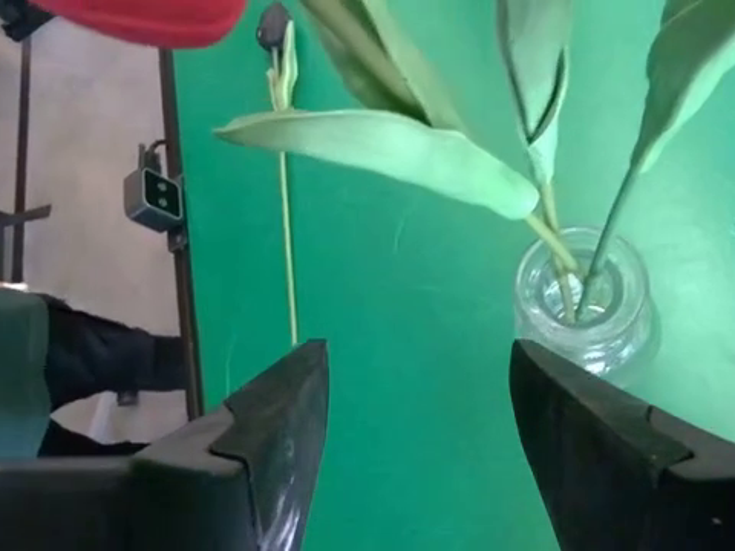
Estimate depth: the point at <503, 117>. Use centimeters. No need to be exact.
Approx. 38 centimeters
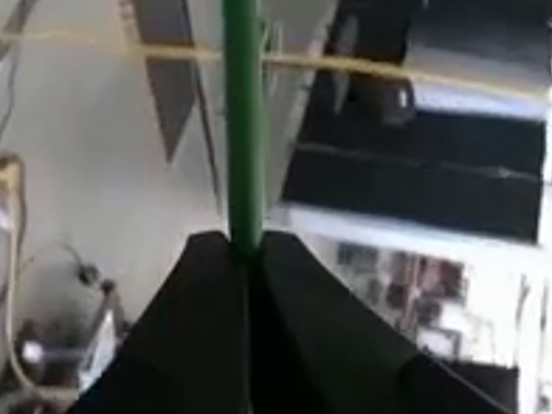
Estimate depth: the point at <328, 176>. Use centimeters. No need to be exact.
Approx. 597 centimeters
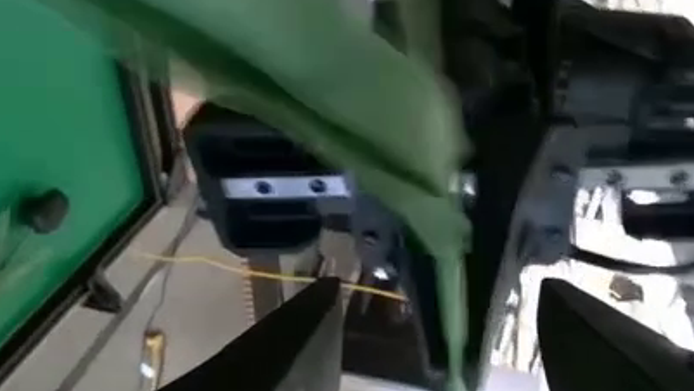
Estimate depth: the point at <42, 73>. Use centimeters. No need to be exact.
Approx. 56 centimeters
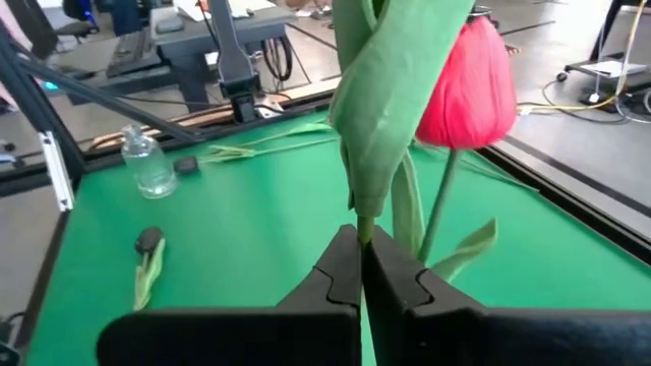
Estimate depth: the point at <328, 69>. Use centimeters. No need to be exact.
Approx. 366 centimeters
